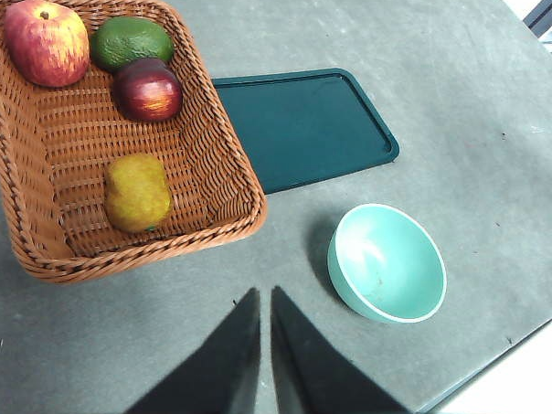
> After flipping this image so left swaps with right, is the avocado on the right or left?
right
> To tow the streaked apple over to the avocado, which way should the robot drag it, right or left?
right
> Should someone who says the dark red fruit at <150, 88> appears right of the gripper in the wrist camera view be corrected?
yes
> Which side of the dark red fruit at <150, 88>, right or left from the camera's view, can a gripper come in from sideways with no risk of bumping the streaked apple?
right
> To bring the golden oval fruit within the gripper's grasp, should the gripper travel toward the camera image's left side?
yes
> If a hand at the photo's centre retreats from the golden oval fruit, does it go left or right?
right
